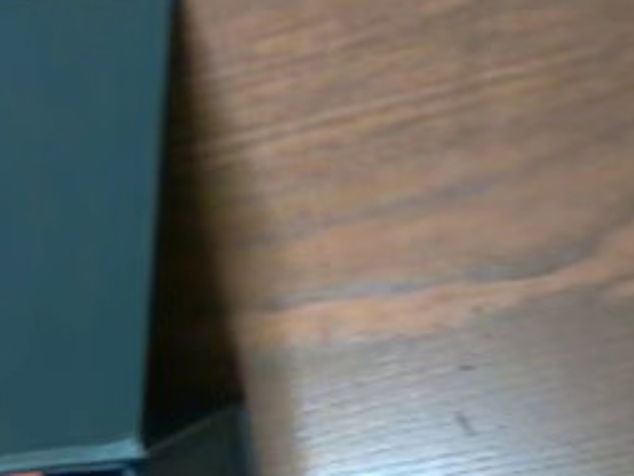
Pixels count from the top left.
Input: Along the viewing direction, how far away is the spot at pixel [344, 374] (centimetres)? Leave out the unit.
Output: 30.9
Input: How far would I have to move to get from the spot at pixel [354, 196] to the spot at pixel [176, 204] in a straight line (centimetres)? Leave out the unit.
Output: 6.9
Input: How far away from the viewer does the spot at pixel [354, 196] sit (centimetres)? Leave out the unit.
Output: 30.8
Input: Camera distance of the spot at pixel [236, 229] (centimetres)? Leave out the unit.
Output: 32.1
